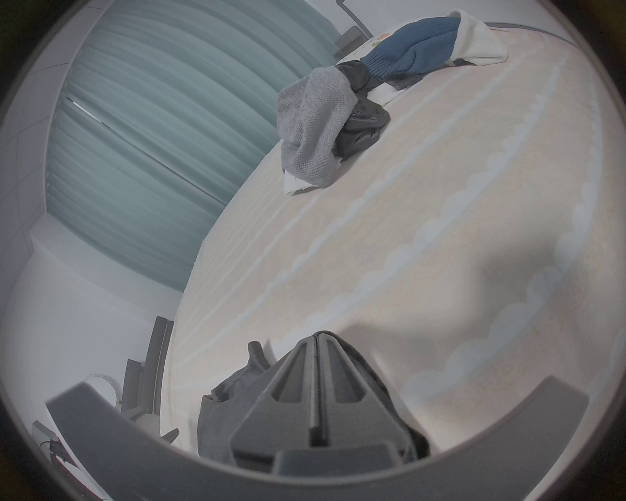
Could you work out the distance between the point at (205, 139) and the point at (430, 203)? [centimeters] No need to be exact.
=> About 155 centimeters.
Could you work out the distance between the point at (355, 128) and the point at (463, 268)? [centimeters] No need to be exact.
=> About 21 centimeters.
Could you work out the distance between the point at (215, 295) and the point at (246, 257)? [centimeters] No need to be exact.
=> About 15 centimeters.
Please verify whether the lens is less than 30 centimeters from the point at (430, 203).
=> Yes.
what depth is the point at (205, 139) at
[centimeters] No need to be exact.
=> About 103 centimeters.
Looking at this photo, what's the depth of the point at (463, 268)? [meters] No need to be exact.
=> About 0.08 meters.
